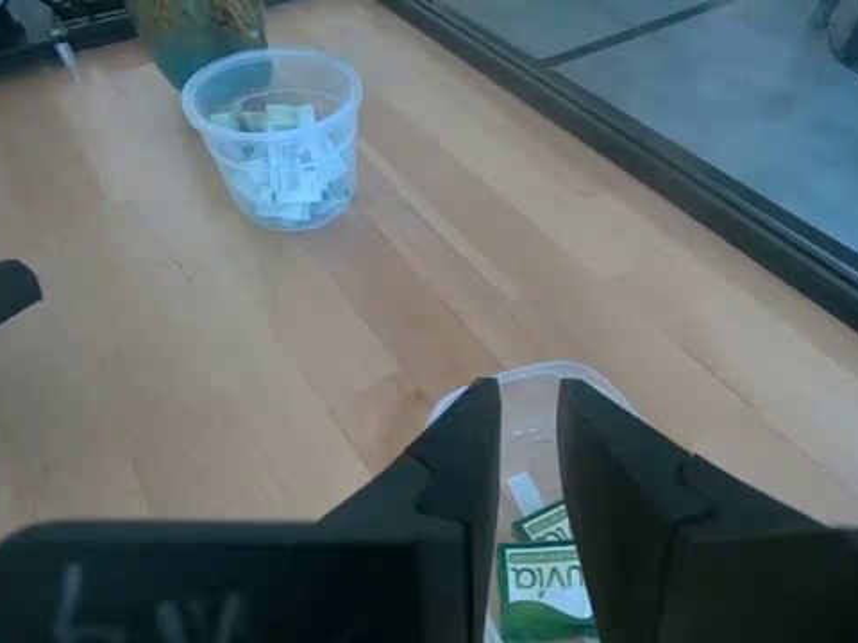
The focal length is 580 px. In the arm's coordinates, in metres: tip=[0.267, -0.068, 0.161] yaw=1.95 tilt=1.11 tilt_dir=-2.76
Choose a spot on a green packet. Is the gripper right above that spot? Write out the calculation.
Green packet: pixel (546, 608)
Where the gripper would land: below the picture
Gap right in the picture ≈ 0.022 m
Gap up in the picture ≈ 0.013 m
Picture right, in the arm's axes = (cos(yaw), sin(yaw)) = (cos(1.95), sin(1.95)) = (-0.370, 0.929)
Picture up, in the arm's axes = (-sin(yaw), cos(yaw)) = (-0.929, -0.370)
Move = gap right · picture right + gap up · picture up = 0.022 · (-0.370, 0.929) + 0.013 · (-0.929, -0.370) = (-0.020, 0.016) m
Target = tip + move = (0.267, -0.068) + (-0.020, 0.016) = (0.247, -0.052) m
Length of the move = √((-0.020)² + 0.016²) = 0.026 m
Lined up (within 0.02 m)? 0.026 ≥ 0.02, so no
